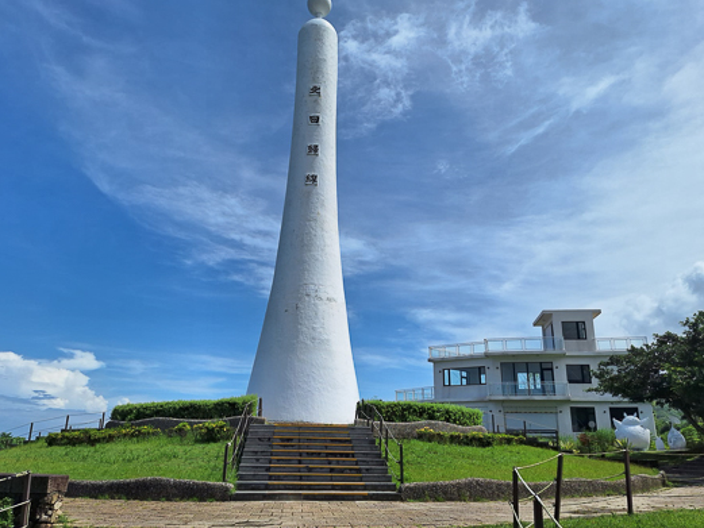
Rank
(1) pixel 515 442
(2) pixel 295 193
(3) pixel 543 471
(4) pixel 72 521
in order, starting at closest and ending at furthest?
(4) pixel 72 521, (3) pixel 543 471, (1) pixel 515 442, (2) pixel 295 193

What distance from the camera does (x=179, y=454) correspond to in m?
13.1

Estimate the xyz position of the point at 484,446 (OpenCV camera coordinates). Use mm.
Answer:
(3960, 5452, 16274)

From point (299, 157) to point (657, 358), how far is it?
1589cm

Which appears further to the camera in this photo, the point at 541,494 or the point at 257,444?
the point at 257,444

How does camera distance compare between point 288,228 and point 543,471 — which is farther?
point 288,228

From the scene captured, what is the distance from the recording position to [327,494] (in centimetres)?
1091

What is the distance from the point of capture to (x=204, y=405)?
55.9ft

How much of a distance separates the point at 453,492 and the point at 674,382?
36.4 ft

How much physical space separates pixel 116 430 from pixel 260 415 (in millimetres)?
4270

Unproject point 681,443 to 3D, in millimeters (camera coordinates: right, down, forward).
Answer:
(13148, 7161, 21630)

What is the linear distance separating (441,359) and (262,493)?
20673mm

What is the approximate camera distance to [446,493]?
10.8 meters

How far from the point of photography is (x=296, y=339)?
1881cm

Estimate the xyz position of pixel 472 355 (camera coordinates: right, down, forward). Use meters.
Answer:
(6.52, 4.98, 29.53)

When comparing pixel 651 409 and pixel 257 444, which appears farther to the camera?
pixel 651 409

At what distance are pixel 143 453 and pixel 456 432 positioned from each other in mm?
8910

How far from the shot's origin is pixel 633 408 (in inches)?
1131

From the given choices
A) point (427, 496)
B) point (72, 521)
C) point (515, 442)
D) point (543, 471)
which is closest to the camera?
point (72, 521)

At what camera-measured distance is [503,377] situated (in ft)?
95.4

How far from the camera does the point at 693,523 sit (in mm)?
7557

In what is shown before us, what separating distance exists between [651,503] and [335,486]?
6.26m

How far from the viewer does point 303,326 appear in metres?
19.0
